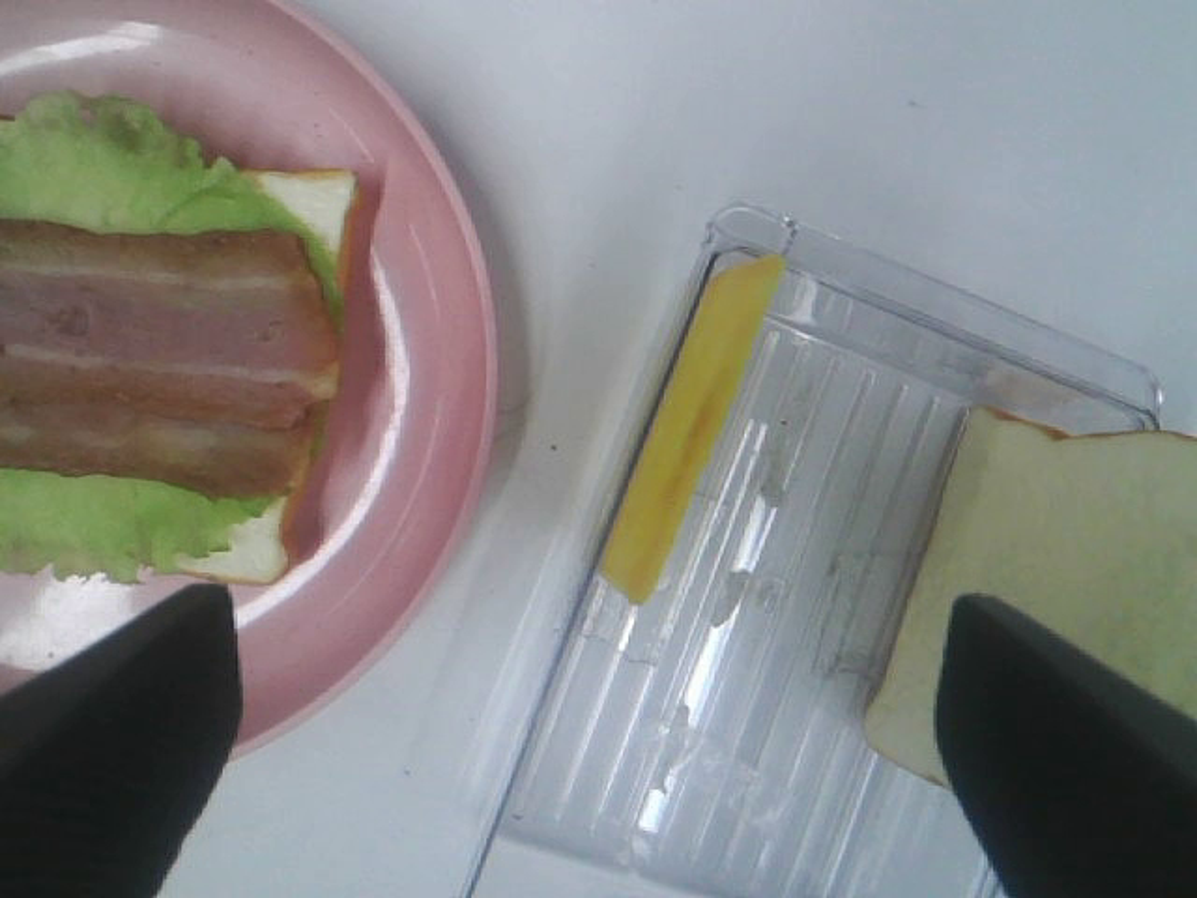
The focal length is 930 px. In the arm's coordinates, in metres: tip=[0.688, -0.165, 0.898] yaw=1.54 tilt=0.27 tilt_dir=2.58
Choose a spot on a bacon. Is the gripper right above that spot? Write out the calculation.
Bacon: at (210, 326)
Spot straight below the gripper: (510, 450)
Gap right in the picture ~ -0.075 m
Gap up in the picture ~ 0.037 m
Picture right, in the arm's axes = (cos(yaw), sin(yaw)) = (cos(1.54), sin(1.54)) = (0.031, 1.000)
Picture up, in the arm's axes = (-sin(yaw), cos(yaw)) = (-1.000, 0.031)
Move = gap right * picture right + gap up * picture up = -0.075 * (0.031, 1.000) + 0.037 * (-1.000, 0.031) = (-0.039, -0.074) m
Target = tip + move = (0.688, -0.165) + (-0.039, -0.074) = (0.649, -0.239) m
Length of the move = sqrt((-0.039)**2 + (-0.074)**2) = 0.084 m
Lined up (within 0.02 m)? 0.084 >= 0.02, so no
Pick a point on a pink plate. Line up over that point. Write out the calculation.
Pink plate: at (247, 75)
Spot straight below the gripper: (510, 450)
Gap right in the picture ~ -0.069 m
Gap up in the picture ~ 0.103 m
Picture right, in the arm's axes = (cos(yaw), sin(yaw)) = (cos(1.54), sin(1.54)) = (0.031, 1.000)
Picture up, in the arm's axes = (-sin(yaw), cos(yaw)) = (-1.000, 0.031)
Move = gap right * picture right + gap up * picture up = -0.069 * (0.031, 1.000) + 0.103 * (-1.000, 0.031) = (-0.105, -0.066) m
Target = tip + move = (0.688, -0.165) + (-0.105, -0.066) = (0.583, -0.231) m
Length of the move = sqrt((-0.105)**2 + (-0.066)**2) = 0.124 m
Already lined up (within 0.02 m)? 0.124 >= 0.02, so no
